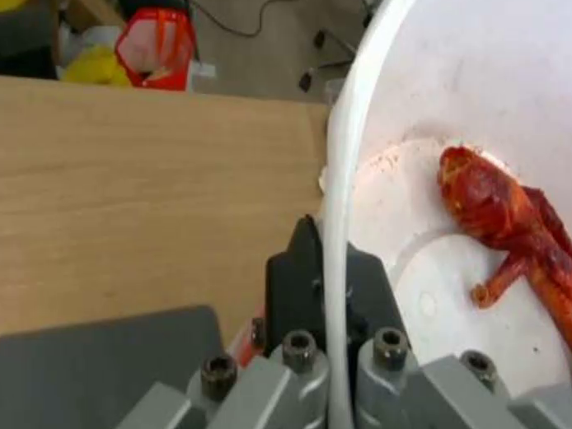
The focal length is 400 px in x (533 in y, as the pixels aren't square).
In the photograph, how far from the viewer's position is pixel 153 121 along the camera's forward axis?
566 mm

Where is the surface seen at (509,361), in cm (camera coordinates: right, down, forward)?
(11.7, 5.7, 20.5)

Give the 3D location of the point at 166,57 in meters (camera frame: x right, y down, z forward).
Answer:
(-0.428, -0.423, 1.451)

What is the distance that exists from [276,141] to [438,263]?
1.528 ft

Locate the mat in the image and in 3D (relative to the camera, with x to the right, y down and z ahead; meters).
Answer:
(34, 409), at (-0.227, 0.132, 0.347)

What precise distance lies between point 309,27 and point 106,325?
2140 mm

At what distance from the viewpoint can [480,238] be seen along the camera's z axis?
0.695 ft

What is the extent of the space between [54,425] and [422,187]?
348 mm

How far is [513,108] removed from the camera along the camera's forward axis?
21.5 cm

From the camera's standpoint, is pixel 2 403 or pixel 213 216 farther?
pixel 213 216

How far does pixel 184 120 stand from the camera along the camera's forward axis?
59.0 centimetres

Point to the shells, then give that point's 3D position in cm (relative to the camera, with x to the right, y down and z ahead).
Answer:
(546, 278), at (13.8, 2.6, 21.0)

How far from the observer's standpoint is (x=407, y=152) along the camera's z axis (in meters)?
0.213

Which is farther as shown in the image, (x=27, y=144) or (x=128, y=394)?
(x=27, y=144)

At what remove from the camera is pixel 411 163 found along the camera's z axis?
213 mm

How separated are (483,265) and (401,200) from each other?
0.052m

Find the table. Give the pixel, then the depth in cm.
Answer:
[91, 197], 47.2 cm

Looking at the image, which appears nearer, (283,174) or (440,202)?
(440,202)

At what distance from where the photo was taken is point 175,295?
17.92 inches

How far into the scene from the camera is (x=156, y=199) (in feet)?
1.663
